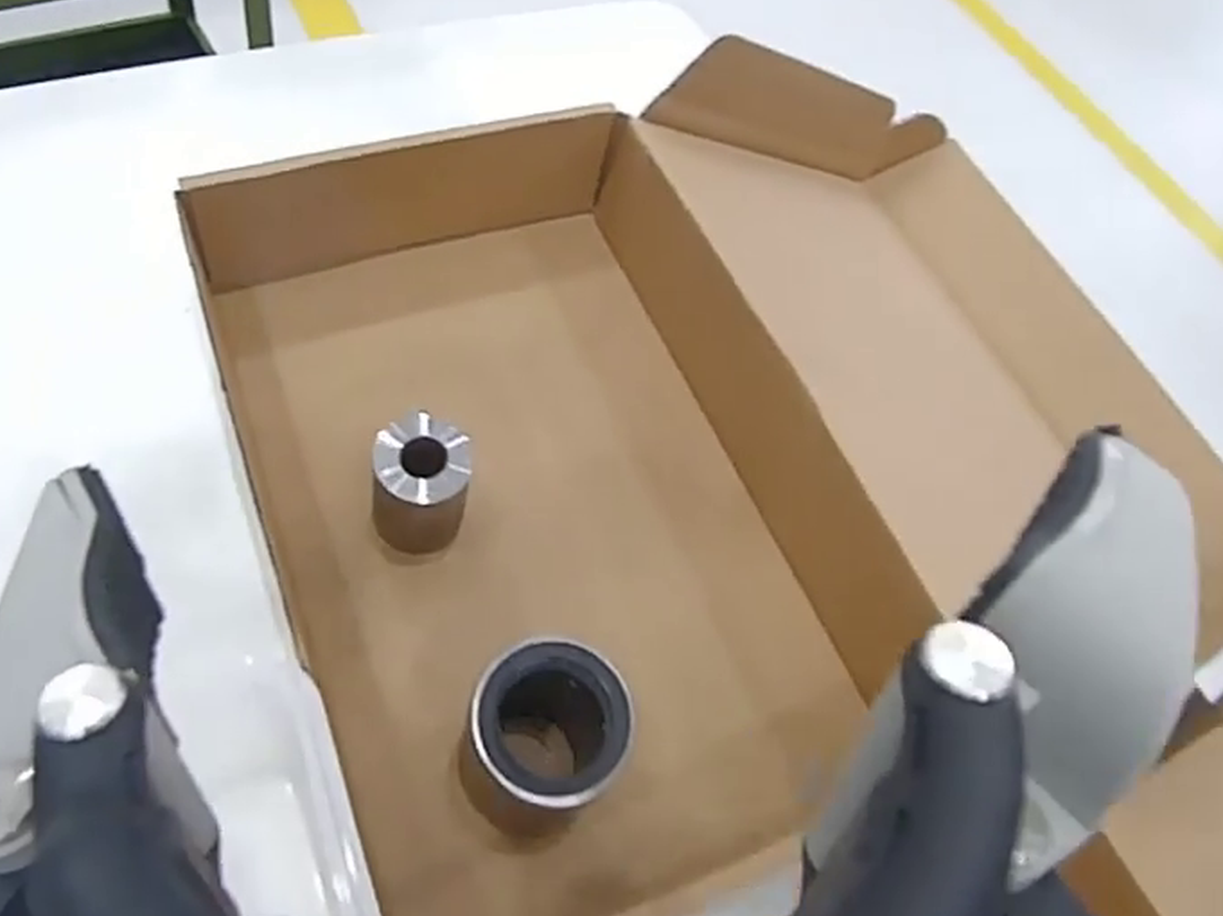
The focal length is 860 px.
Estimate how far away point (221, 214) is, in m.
0.370
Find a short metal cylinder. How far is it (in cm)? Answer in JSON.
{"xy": [419, 460], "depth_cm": 33.0}
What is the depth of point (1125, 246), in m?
1.421
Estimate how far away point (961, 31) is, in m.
1.705
